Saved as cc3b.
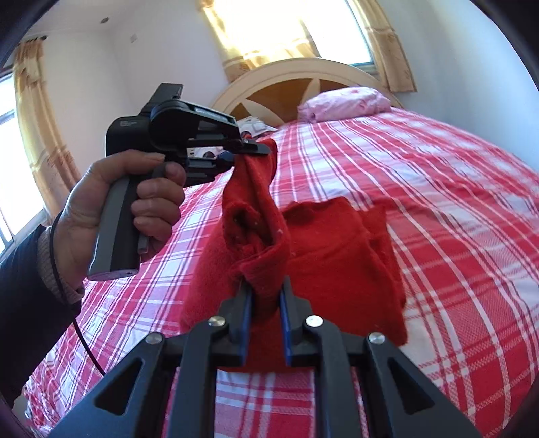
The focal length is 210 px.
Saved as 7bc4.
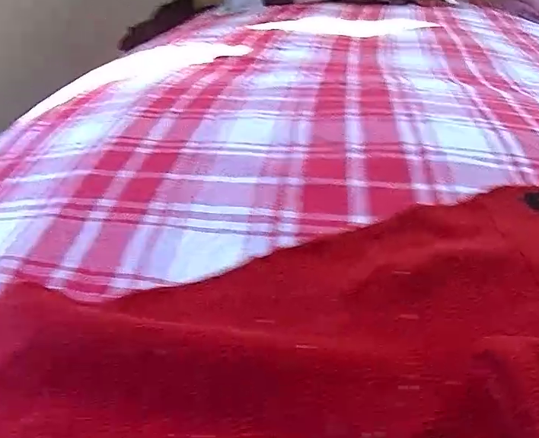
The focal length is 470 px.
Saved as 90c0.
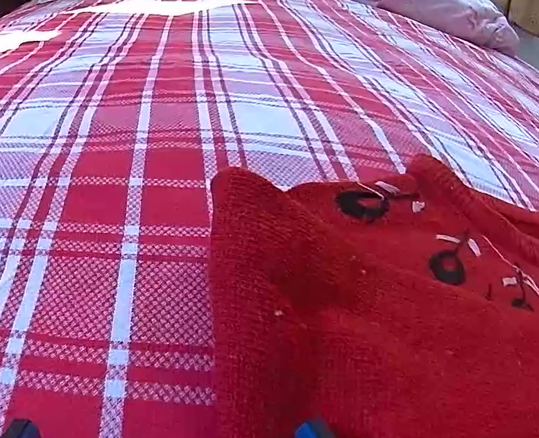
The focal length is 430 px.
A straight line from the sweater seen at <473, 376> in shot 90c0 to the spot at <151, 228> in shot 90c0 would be 15.5 centimetres long.
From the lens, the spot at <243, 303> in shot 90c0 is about 13.4 centimetres away.
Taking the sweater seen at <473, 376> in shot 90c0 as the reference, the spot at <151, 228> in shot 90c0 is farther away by 5.2 centimetres.
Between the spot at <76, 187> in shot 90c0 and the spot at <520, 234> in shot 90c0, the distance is 26.3 centimetres.
